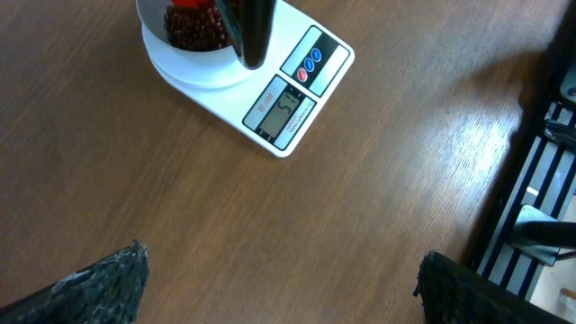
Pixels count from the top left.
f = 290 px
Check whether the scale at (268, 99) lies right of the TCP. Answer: no
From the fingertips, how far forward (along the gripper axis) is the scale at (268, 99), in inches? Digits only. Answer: 9.6
